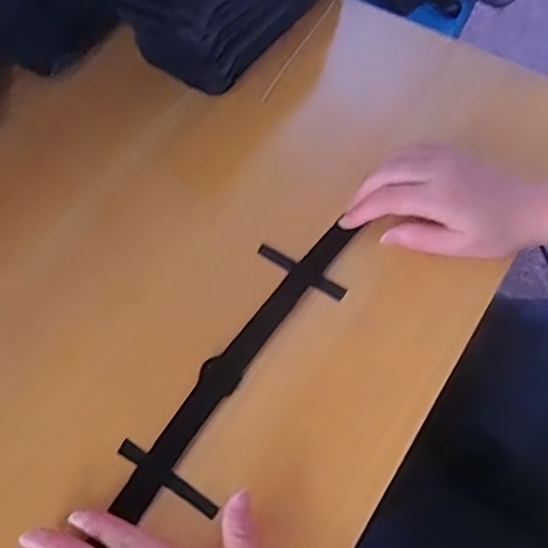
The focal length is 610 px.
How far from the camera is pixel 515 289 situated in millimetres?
645

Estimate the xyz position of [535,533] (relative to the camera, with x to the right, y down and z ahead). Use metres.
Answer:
(0.178, 0.177, 0.411)

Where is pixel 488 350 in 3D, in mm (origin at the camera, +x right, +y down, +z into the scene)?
(158, 57, 447)

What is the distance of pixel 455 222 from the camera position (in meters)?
0.418

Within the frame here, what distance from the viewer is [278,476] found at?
36.6 centimetres

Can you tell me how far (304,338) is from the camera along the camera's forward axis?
41.2 cm

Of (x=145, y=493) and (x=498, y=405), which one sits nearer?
(x=145, y=493)

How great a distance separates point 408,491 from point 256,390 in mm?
133

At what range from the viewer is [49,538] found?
34.6 cm

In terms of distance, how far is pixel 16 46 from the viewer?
0.538 metres

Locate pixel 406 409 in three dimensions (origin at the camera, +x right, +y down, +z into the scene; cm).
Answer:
(8.6, 8.8, 39.3)

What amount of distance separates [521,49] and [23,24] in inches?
43.34

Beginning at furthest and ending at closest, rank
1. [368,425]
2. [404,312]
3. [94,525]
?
[404,312], [368,425], [94,525]

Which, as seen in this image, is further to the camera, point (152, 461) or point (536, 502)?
point (536, 502)

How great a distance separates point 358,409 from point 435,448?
0.275ft

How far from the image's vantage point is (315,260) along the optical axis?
43.7 centimetres

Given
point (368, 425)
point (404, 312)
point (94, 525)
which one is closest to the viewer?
point (94, 525)

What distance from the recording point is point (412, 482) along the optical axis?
16.77 inches

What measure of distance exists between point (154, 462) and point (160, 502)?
0.081 ft

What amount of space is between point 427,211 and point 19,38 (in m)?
0.376

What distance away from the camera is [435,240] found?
0.429 metres

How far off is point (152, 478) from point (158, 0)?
1.145 ft

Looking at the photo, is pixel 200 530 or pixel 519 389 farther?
pixel 519 389
